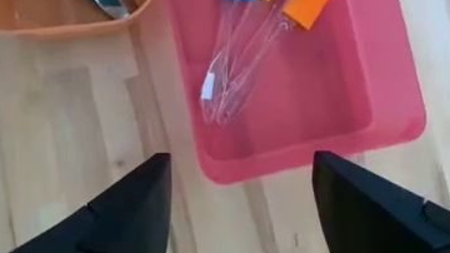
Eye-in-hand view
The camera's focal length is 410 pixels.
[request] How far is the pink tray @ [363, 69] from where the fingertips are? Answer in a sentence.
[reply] The gap from the gripper tips to the pink tray @ [363, 69] is around 12.4 in.
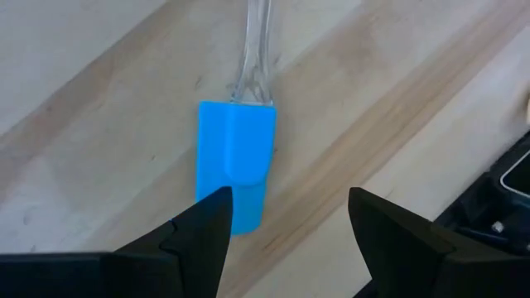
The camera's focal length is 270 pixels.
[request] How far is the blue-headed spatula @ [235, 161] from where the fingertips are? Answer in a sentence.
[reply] The gap from the gripper tips to the blue-headed spatula @ [235, 161] is around 1.1 in.
